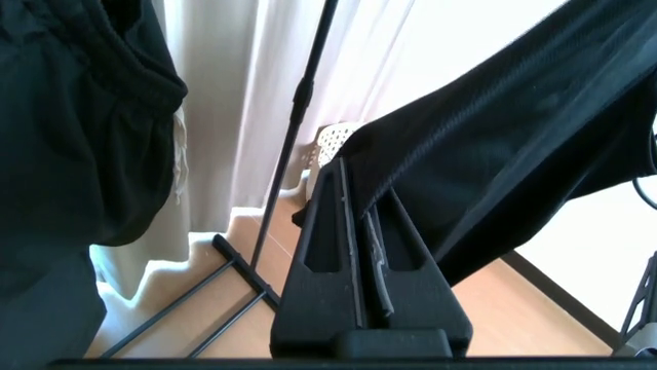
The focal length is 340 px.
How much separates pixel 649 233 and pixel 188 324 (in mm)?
1640

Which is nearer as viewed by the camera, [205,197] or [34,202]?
[34,202]

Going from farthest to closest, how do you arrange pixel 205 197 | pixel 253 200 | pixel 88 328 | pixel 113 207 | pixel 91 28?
pixel 253 200 > pixel 205 197 > pixel 88 328 > pixel 113 207 > pixel 91 28

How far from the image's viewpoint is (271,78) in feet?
2.75

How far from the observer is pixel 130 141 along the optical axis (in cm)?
29.1

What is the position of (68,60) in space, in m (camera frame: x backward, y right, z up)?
(-0.227, -0.178, 0.086)

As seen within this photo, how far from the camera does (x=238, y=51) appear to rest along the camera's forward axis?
2.162 ft

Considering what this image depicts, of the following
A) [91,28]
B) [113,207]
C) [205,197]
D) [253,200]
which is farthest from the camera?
[253,200]

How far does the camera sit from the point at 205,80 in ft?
2.17

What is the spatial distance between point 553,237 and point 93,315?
5.355ft

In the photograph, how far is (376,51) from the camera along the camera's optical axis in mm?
1185

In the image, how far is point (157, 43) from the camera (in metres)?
0.35

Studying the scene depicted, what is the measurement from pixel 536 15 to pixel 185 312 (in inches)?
59.85

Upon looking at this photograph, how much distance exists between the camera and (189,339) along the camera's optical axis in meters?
0.99

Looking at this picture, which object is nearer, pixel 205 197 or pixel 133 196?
pixel 133 196

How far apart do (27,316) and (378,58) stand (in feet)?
3.91

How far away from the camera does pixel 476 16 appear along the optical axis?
1231mm

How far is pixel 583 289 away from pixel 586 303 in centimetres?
7.4

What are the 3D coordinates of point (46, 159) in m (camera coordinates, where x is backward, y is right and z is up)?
(-0.229, -0.195, 0.018)

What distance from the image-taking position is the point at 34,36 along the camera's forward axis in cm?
20.7

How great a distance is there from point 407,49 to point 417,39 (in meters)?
0.05

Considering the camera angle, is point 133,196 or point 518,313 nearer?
point 133,196

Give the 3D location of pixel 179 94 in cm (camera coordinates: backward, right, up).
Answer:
(-29.9, -13.3, 8.2)
